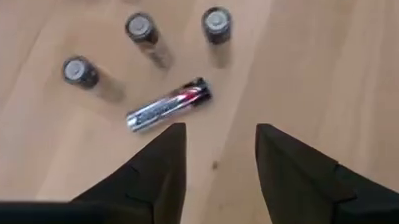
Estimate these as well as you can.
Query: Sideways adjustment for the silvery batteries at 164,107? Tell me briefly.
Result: Best guess: 2.8 cm left.
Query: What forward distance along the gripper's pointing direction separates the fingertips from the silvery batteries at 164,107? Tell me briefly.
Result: Approx. 7.2 cm.
